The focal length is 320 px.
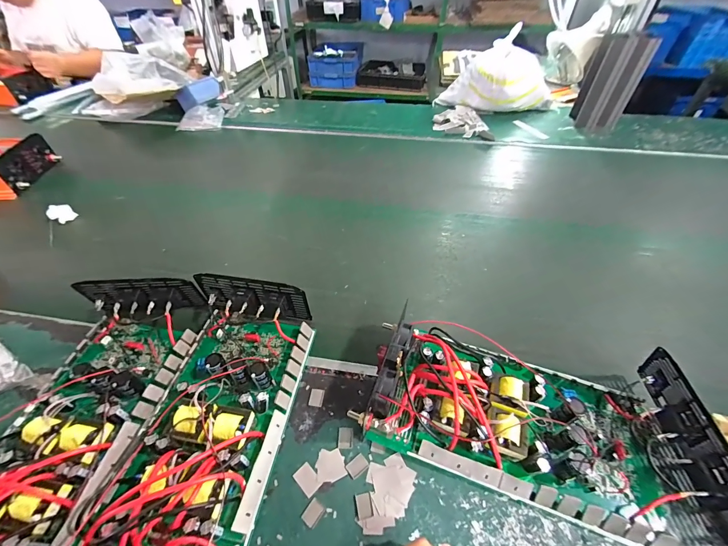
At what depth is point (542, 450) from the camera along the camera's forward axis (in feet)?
1.211

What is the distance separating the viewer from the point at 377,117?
1.150m

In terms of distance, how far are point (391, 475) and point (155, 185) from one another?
104.0 centimetres

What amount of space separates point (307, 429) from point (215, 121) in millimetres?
1120

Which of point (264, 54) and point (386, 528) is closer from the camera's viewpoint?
point (386, 528)

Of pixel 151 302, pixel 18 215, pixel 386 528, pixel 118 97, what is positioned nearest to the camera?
pixel 386 528

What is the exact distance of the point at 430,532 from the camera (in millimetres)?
351

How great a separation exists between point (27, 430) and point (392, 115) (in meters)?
1.200

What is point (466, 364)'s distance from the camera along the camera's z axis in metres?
0.445

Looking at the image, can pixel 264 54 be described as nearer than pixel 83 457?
No

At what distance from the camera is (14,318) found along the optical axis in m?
0.563

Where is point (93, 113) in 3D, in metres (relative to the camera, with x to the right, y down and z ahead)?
(-0.973, -0.572, 1.146)

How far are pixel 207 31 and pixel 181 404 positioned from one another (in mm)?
1339

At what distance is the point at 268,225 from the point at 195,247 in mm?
241

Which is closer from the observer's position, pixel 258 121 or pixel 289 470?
pixel 289 470

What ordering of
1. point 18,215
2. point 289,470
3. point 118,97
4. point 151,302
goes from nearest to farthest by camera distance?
point 289,470 < point 151,302 < point 18,215 < point 118,97

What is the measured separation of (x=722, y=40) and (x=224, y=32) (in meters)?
2.642

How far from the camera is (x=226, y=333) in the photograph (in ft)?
1.718

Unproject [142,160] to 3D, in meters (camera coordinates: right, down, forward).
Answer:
(-0.698, -0.355, 1.003)

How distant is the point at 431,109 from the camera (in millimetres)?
1187

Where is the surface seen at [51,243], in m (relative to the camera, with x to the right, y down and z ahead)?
(-0.714, -0.069, 0.729)

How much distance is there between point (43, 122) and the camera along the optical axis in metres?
1.232

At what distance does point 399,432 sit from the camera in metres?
0.400
